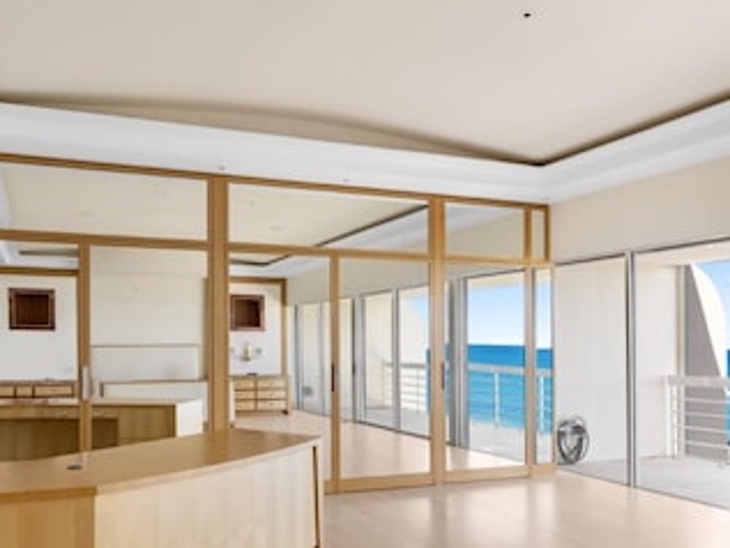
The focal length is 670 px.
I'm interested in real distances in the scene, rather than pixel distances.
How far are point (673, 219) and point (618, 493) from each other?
2.46 meters

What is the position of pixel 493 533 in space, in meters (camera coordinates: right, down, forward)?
(0.90, 1.87, 4.83)

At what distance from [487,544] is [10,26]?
4.40 meters

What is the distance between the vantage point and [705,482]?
6.76 metres

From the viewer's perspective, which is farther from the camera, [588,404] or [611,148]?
[588,404]

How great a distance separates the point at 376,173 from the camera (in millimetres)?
6100

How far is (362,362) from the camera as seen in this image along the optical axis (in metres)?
9.51

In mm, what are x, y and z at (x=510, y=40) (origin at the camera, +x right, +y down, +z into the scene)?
(864, -1421, 4439)

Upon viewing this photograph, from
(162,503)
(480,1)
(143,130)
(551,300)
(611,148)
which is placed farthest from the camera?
(551,300)

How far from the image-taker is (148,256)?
5.50 meters

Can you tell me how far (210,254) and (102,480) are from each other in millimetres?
3112

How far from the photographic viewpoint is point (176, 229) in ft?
18.3

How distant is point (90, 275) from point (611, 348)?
5.53 metres

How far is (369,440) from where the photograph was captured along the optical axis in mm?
8488

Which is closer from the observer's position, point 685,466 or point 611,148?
point 611,148

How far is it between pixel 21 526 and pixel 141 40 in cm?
294

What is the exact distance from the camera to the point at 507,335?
7510 mm

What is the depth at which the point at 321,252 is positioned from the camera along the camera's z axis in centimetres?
605

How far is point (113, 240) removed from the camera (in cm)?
526

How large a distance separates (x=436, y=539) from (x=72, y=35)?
4.00 metres

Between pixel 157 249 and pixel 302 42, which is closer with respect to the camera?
pixel 302 42

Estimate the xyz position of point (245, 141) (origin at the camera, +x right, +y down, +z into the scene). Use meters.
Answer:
(-0.97, -1.03, 5.36)

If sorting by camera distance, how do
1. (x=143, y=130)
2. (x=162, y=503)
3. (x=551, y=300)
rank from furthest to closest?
(x=551, y=300), (x=143, y=130), (x=162, y=503)
